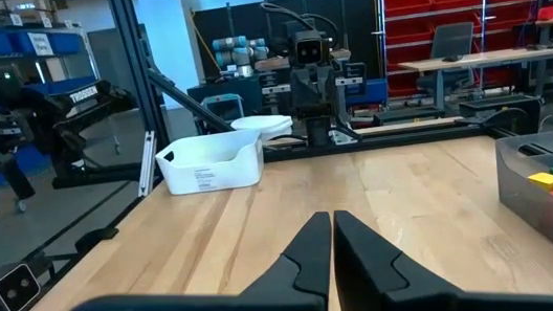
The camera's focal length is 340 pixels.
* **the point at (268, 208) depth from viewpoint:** 54.9 cm
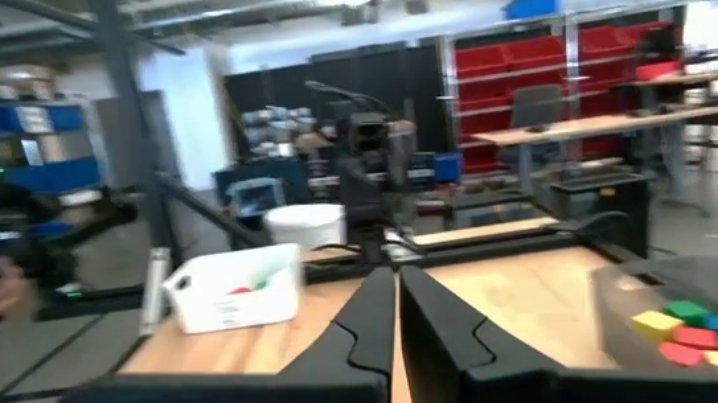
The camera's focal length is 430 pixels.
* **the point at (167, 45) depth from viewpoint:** 465.3 cm
